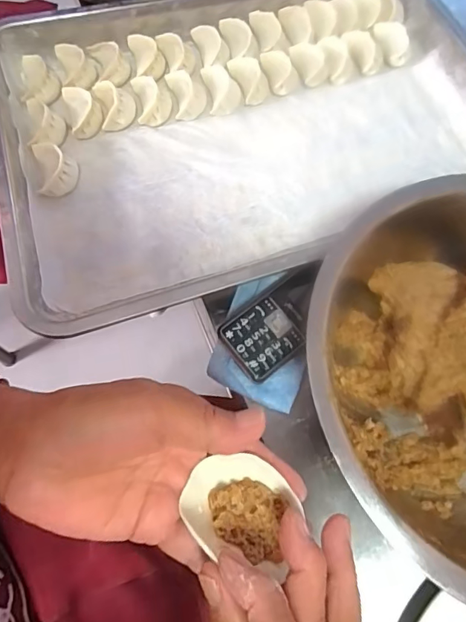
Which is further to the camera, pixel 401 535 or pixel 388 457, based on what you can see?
pixel 388 457

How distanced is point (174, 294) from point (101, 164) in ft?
0.585

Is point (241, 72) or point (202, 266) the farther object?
point (241, 72)

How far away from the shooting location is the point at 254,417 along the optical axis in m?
0.230

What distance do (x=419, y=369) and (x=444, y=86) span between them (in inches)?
13.67

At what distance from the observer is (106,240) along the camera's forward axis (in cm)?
39.6

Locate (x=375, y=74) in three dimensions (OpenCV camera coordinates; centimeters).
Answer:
(16.0, -26.6, 47.5)

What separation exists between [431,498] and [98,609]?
0.243 metres

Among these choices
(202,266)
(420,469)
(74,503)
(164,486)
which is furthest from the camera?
(202,266)

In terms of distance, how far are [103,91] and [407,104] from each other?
324mm

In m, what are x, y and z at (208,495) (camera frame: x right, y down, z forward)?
(-0.013, 0.097, 0.255)

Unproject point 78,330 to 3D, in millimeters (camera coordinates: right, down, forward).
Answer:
(-110, 12, 327)

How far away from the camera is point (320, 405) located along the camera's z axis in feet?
0.921

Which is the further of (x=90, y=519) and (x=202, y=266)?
(x=202, y=266)

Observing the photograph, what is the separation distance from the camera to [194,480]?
0.256 meters

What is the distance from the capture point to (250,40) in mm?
457

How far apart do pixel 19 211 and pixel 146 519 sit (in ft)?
0.836

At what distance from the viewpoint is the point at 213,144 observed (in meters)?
0.440

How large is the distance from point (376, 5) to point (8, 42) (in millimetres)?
404

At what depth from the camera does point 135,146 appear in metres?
0.438

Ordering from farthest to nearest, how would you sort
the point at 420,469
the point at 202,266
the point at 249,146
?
the point at 249,146
the point at 202,266
the point at 420,469

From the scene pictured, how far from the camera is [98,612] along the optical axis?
1.090 feet

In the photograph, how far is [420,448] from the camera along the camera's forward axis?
0.347 metres
